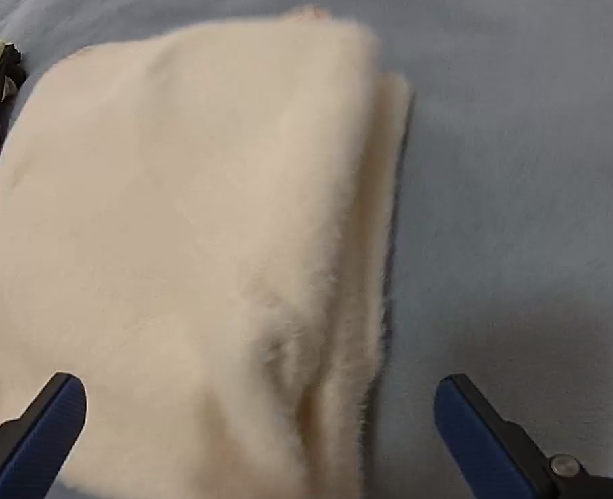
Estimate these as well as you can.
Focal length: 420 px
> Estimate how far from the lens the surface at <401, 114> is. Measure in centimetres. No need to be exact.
Roughly 21 cm
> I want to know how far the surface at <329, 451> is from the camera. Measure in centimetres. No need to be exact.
Roughly 15 cm
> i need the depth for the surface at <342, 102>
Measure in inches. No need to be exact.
Roughly 7 in
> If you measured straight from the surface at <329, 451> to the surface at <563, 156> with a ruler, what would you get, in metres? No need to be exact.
Roughly 0.17 m
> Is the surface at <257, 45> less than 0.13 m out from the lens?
Nope
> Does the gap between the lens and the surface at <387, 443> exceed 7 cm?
Yep
